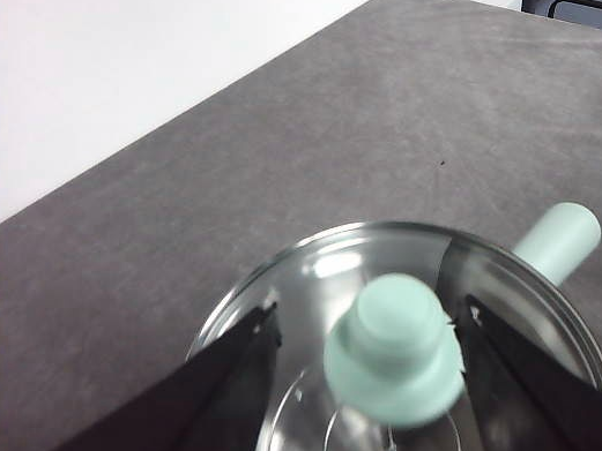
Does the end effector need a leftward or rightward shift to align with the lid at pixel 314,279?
left
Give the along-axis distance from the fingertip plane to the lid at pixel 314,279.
11.6 centimetres
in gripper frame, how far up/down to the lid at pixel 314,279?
down by 5.9 centimetres
